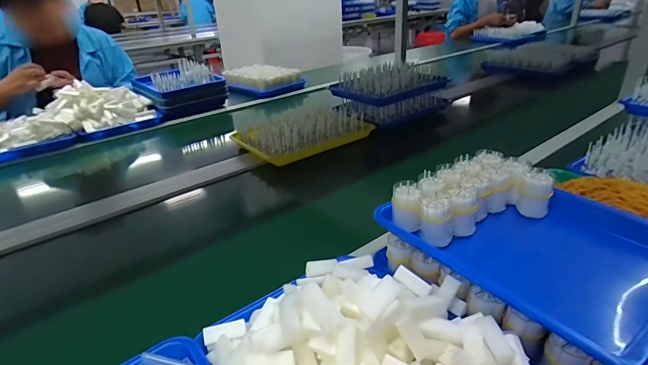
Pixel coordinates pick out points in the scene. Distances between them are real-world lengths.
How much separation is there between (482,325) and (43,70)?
4.539 feet

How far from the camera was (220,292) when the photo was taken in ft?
3.820

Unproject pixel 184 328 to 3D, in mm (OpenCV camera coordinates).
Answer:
(-410, 427, 1134)

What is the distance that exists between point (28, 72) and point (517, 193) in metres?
1.369

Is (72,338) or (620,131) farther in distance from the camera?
(72,338)

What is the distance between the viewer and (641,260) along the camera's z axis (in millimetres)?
463

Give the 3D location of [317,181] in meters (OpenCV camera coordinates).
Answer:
(-0.018, -0.004, 1.019)

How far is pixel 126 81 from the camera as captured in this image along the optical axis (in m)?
1.388

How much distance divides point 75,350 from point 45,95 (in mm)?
775

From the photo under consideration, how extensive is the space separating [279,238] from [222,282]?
0.220 meters

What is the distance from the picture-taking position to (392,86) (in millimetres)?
1047

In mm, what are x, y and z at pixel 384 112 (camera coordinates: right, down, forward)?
(162, -188, 1042)

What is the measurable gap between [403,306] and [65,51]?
1432 millimetres

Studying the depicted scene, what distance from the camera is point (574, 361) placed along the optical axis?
1.169ft

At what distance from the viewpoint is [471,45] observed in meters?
2.216

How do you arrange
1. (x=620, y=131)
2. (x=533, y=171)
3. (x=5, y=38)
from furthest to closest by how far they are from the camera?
(x=5, y=38) → (x=620, y=131) → (x=533, y=171)

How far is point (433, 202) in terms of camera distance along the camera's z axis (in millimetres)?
464

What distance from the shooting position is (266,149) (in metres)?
0.908

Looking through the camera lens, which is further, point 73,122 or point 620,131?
point 73,122

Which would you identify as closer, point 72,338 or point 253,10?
point 72,338

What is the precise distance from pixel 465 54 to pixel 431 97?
1392 mm

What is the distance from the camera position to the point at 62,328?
1.043 m

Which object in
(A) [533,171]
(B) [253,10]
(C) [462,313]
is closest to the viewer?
(C) [462,313]
